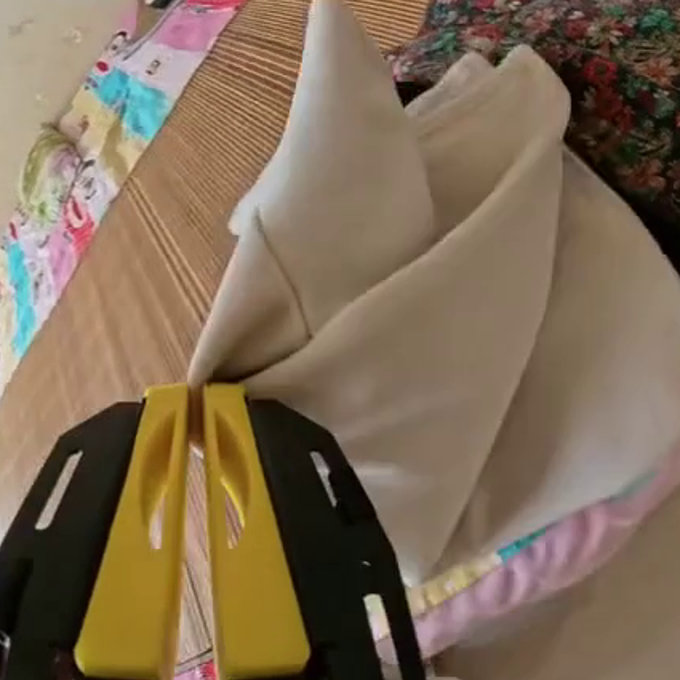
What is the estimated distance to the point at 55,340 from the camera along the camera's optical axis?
2.638ft

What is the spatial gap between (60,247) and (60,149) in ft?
1.241

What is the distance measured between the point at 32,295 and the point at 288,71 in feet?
2.937

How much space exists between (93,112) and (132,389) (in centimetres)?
98.7

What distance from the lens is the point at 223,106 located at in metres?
0.668

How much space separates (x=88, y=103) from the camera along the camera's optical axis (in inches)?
44.60

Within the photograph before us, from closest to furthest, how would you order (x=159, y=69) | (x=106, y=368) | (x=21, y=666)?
(x=21, y=666)
(x=106, y=368)
(x=159, y=69)

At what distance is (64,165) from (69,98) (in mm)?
415

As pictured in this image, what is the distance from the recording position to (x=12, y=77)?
106.4 centimetres

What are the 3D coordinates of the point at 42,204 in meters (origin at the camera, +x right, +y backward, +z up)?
(-0.845, -1.090, 0.437)

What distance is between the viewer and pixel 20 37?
1.001 meters

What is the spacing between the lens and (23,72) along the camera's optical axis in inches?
42.41

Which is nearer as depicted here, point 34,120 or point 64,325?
point 64,325

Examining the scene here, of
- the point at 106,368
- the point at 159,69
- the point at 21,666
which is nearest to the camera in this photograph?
the point at 21,666

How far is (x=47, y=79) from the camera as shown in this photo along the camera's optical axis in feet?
3.731

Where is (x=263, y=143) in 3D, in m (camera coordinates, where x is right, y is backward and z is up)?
(-0.090, -0.575, 0.267)

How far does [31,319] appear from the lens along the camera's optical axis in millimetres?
950

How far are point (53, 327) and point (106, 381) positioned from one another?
34.0 centimetres

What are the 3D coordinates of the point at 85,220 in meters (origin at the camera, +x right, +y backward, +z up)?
(-0.559, -0.886, 0.293)

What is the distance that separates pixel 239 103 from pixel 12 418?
878 mm

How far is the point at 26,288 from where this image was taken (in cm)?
105.1

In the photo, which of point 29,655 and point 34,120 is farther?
point 34,120
